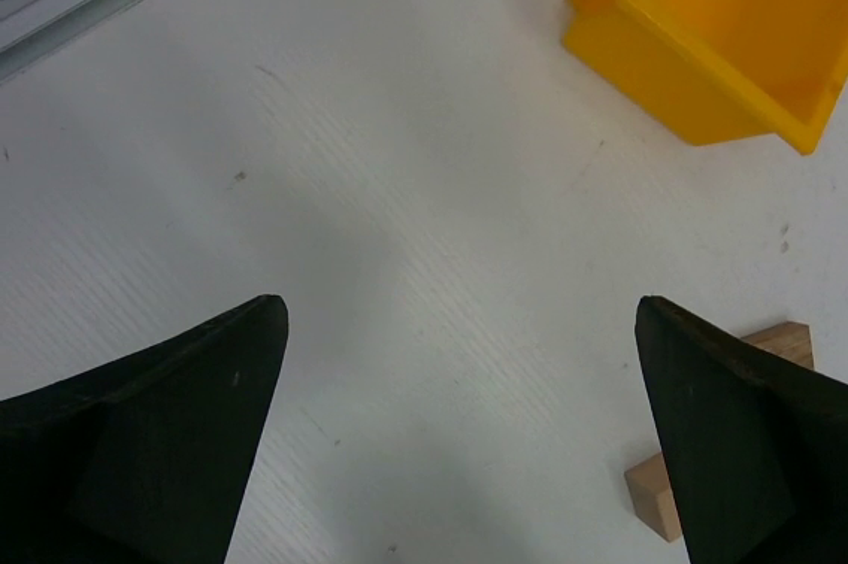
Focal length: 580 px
Along where the gripper points, the separation between its tips and the yellow plastic bin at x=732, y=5 is 25 cm.
To line up with the yellow plastic bin, the gripper must shift right.
